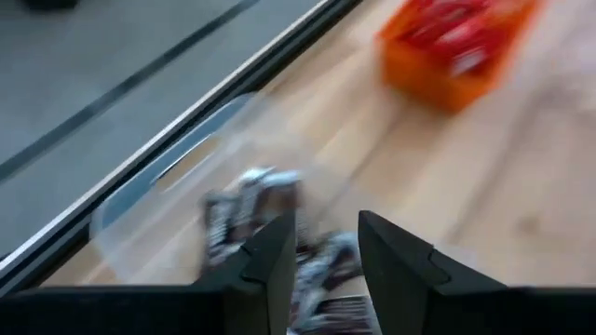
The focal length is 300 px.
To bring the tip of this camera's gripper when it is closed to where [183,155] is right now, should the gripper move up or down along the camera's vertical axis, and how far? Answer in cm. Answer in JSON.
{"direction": "up", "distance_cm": 3.3}

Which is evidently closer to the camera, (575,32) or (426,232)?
(426,232)

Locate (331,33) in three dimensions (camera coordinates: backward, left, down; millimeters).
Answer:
(-363, -38, -166)

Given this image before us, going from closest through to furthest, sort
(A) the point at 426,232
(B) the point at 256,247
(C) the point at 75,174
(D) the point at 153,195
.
(B) the point at 256,247 < (A) the point at 426,232 < (D) the point at 153,195 < (C) the point at 75,174

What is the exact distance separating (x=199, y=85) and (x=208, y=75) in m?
0.067

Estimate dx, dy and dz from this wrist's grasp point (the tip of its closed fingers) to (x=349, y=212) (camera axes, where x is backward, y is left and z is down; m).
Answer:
(-0.152, -0.032, 0.017)

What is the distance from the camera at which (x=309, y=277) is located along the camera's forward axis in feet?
0.717

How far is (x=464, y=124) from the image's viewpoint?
0.982 ft

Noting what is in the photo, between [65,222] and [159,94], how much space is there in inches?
53.55

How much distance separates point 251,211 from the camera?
0.240 meters

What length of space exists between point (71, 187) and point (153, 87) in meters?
0.585

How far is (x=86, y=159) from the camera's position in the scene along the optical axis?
1294mm

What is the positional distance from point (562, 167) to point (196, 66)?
156.5 centimetres

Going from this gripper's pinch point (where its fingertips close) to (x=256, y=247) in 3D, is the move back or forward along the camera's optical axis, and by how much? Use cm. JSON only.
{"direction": "back", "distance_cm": 3.4}

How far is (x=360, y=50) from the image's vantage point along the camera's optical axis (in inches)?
13.70

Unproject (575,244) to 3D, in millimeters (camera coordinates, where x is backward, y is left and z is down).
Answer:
(-244, -224, 60)

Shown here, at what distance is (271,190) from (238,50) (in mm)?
1490

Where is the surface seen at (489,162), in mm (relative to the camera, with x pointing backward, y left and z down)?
(-280, -176, -8)

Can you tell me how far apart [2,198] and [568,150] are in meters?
1.735

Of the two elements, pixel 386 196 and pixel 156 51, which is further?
pixel 156 51

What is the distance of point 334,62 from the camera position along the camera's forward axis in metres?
0.341

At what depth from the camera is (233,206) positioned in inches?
9.73

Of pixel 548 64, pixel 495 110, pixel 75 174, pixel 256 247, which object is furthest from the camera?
pixel 75 174

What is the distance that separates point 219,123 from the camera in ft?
0.998

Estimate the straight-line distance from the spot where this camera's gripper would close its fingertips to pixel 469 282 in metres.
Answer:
0.056

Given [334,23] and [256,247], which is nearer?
[256,247]

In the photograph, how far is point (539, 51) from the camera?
1.118 feet
